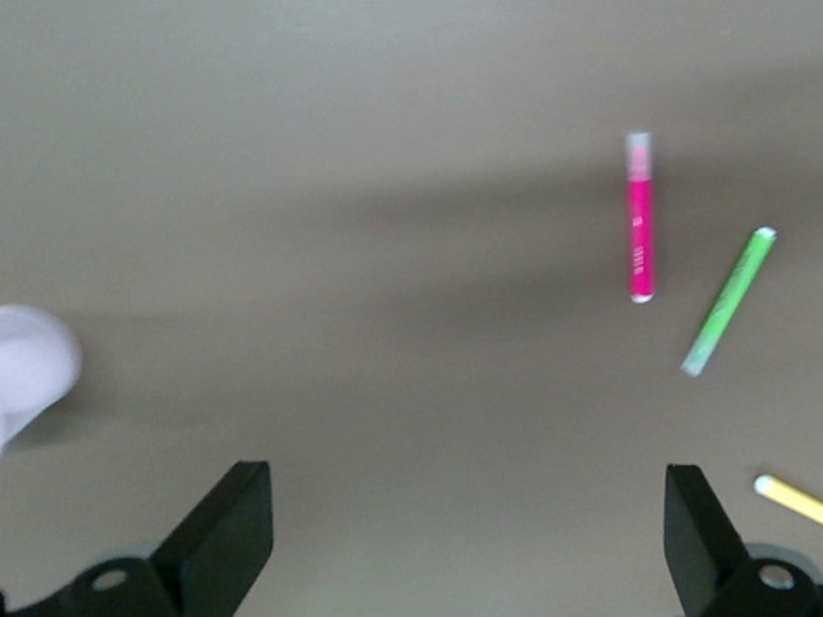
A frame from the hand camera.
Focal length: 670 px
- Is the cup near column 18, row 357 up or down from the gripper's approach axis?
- Down.
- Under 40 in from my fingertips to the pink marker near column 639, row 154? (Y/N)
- Y.
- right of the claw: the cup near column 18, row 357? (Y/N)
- N.
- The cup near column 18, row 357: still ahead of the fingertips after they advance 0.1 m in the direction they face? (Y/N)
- Y.
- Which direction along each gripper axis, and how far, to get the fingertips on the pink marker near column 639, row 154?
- 4.1 in to the right, then 3.4 in up, then 13.6 in forward.
